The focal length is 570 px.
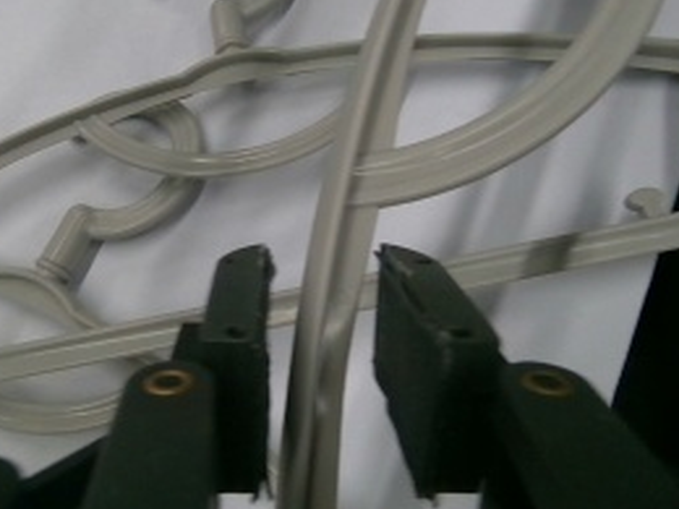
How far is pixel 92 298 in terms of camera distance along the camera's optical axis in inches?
7.55

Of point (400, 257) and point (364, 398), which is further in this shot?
point (364, 398)

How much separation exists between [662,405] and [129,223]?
18.4cm

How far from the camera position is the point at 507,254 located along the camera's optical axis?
0.565 feet

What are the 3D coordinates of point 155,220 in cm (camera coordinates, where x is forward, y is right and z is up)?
(19.5, -6.6, 1.2)

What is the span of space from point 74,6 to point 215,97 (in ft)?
0.28

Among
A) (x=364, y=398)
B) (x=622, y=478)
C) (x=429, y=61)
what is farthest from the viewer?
(x=429, y=61)

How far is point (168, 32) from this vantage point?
8.93 inches

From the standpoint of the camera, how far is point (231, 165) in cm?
19.0

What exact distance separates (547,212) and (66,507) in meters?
0.17

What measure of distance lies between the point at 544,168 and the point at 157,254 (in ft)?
0.45

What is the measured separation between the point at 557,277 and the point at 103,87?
183 mm

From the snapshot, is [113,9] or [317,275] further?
[113,9]

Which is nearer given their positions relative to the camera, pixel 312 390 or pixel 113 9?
pixel 312 390

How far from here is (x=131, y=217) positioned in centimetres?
19.4

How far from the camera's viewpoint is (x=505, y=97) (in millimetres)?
210

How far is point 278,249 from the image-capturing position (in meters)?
0.20

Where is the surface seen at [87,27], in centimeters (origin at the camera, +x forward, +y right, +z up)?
(22.9, -10.8, 9.7)

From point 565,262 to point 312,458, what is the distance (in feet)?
0.37

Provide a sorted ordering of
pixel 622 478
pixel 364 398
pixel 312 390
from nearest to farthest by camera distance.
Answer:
pixel 622 478 < pixel 312 390 < pixel 364 398

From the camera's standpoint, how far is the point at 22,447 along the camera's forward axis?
0.18 meters

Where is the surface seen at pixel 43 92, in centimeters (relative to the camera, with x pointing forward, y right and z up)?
(22.0, -12.3, 6.8)

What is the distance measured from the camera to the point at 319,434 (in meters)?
0.09
